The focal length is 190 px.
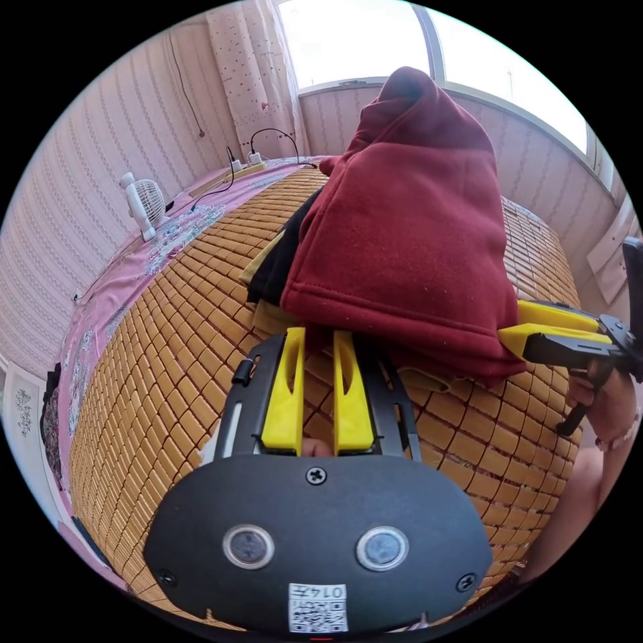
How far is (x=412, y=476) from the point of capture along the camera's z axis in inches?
1.77

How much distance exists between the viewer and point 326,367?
0.800ft

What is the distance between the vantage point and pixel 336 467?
0.161 ft

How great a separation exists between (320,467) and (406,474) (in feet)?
0.091

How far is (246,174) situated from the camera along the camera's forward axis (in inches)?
32.58

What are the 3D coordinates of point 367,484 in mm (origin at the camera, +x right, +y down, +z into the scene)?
(13, 47, 44)

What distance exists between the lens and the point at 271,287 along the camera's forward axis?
253 millimetres

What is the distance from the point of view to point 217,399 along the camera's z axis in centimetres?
24.9

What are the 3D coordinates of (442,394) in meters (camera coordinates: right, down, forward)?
(0.148, 0.083, 0.198)

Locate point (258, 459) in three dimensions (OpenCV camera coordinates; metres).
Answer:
(-0.021, 0.042, 0.050)

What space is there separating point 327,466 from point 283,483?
14mm

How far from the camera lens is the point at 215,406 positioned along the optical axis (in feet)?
0.797

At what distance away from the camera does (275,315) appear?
0.271 metres

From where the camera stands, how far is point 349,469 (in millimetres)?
48

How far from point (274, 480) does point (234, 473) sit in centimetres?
1.3
